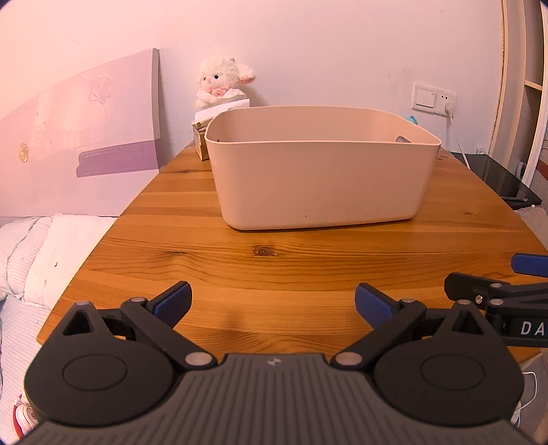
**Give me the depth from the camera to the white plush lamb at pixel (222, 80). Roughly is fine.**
22 in

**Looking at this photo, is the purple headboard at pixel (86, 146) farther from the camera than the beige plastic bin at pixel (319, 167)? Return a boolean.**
true

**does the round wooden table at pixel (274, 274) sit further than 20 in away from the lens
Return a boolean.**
false

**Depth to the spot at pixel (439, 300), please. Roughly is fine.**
8 in

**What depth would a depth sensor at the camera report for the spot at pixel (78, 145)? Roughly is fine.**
26 in

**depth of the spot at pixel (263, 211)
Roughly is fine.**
11 in

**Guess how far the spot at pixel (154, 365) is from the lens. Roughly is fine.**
2 in

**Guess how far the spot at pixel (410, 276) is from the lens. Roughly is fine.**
10 in

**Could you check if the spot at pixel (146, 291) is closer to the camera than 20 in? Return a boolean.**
true

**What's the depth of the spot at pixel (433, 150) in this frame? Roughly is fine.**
10 in

